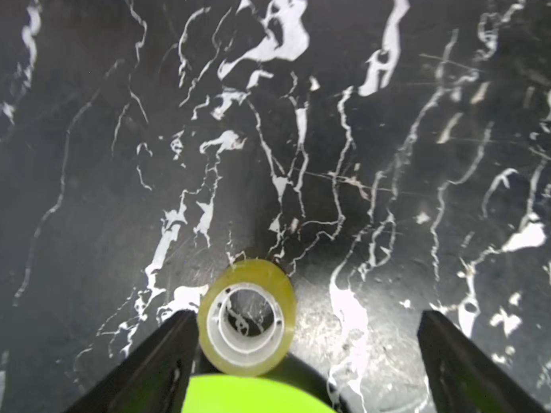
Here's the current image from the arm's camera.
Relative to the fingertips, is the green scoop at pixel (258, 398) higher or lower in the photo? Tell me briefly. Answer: The green scoop at pixel (258, 398) is lower in the photo.
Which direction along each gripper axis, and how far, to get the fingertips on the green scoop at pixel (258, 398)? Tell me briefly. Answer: Roughly 25 millimeters left, 61 millimeters down and 8 millimeters forward.
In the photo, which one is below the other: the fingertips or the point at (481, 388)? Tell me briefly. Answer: In the photo, the point at (481, 388) is below the fingertips.
